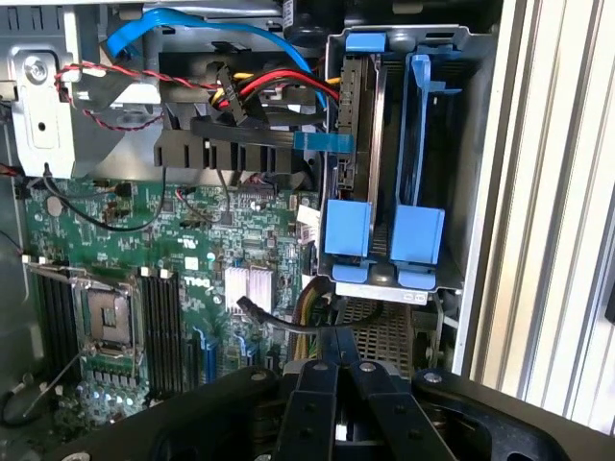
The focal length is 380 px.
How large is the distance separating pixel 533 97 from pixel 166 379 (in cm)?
43.0

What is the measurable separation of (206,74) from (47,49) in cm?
12.3

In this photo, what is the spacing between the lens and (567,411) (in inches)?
13.47

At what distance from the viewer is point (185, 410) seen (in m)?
0.086

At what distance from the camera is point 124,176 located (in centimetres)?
36.9

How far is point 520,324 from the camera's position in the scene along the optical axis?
0.333m

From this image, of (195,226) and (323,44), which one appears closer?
(323,44)

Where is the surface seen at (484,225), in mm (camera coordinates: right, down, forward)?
(74, -4, 157)

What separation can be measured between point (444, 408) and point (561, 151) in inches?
11.16

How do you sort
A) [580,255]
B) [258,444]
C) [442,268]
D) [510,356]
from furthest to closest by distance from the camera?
[510,356]
[580,255]
[442,268]
[258,444]

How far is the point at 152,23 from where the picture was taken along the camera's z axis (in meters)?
0.174

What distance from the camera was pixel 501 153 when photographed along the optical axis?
150 mm

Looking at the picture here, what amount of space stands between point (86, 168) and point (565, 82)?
372 mm

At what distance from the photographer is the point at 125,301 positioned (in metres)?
0.385

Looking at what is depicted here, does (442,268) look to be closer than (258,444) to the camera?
No

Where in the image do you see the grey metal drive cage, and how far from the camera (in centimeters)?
[472, 145], 19.2 centimeters

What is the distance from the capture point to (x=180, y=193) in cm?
32.9

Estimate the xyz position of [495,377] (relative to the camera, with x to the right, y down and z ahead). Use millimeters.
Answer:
(175, 134, 349)
